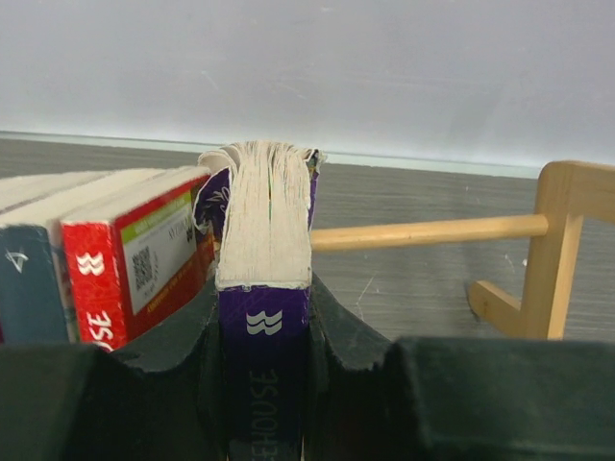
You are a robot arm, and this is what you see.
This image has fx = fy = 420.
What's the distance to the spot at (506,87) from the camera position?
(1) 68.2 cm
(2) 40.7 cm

2

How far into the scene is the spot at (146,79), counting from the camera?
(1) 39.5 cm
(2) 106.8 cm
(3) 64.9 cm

1

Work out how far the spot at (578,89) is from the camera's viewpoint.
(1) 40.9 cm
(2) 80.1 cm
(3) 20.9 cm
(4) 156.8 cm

1

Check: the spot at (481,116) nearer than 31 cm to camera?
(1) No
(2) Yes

1

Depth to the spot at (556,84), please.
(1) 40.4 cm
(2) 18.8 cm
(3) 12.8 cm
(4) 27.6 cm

1

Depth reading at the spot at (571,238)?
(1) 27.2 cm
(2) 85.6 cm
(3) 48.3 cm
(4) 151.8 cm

1

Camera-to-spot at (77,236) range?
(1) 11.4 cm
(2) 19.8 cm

1

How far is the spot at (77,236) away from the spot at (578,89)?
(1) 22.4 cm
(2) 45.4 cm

2

